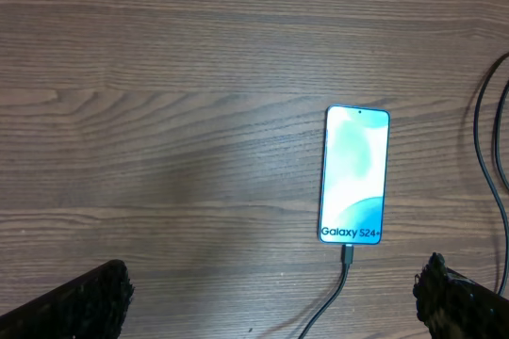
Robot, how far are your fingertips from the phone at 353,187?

About 271 mm straight-line.

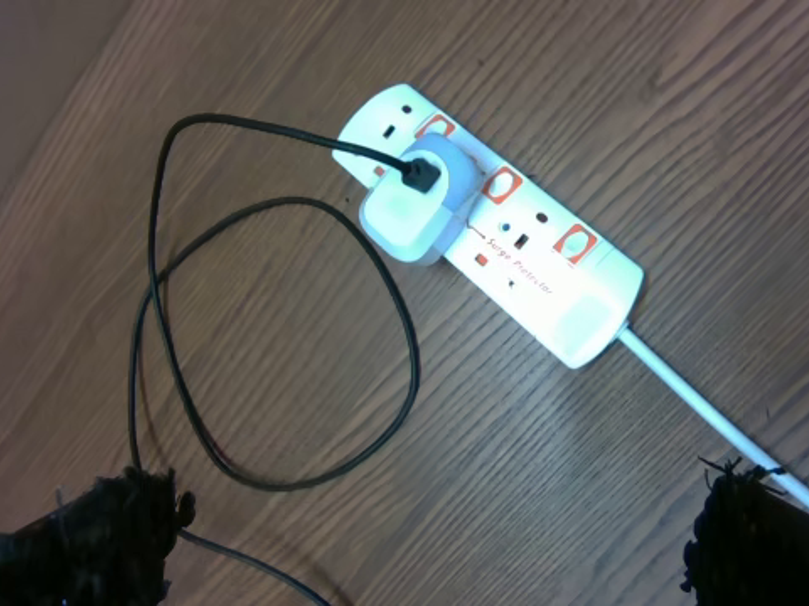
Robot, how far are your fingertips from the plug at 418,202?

About 214 mm straight-line.

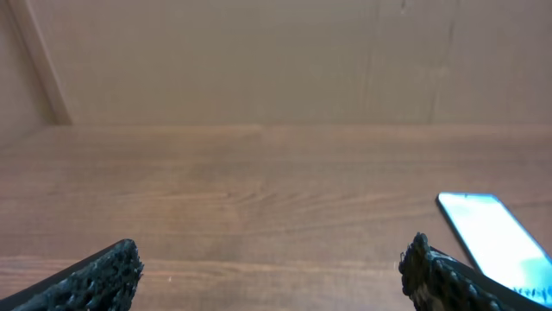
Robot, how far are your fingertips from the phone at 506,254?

About 318 mm straight-line.

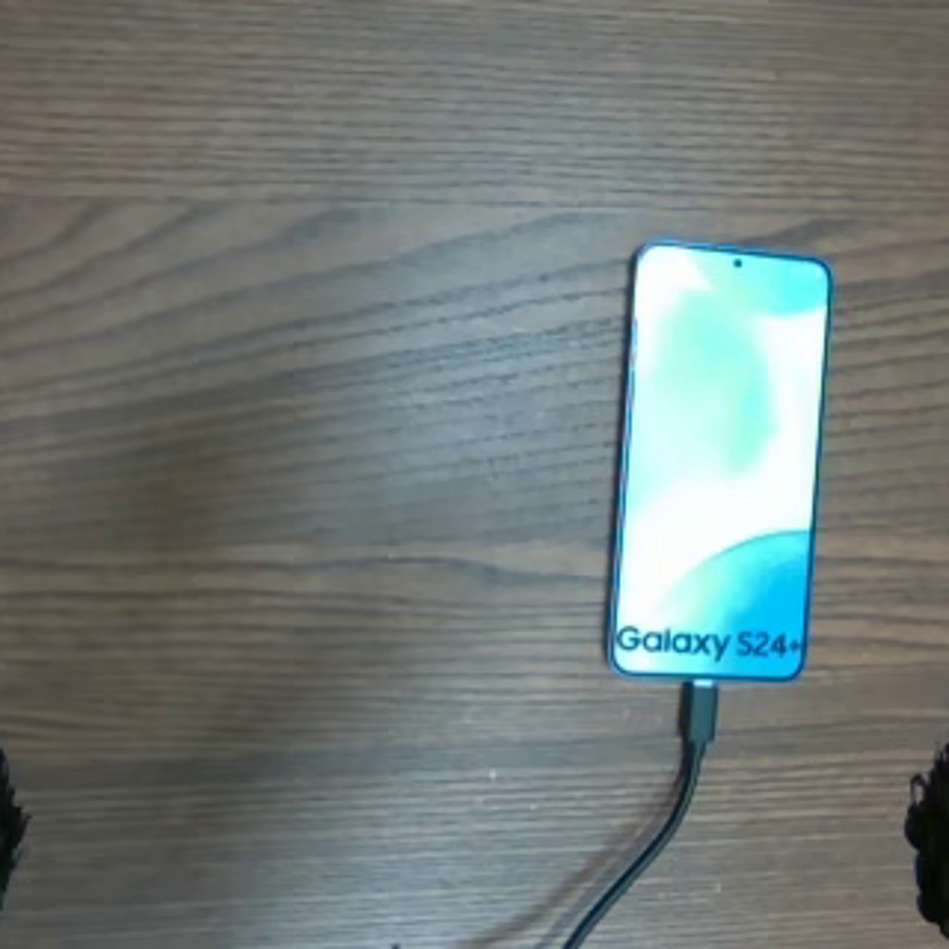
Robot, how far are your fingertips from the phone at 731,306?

About 285 mm straight-line.

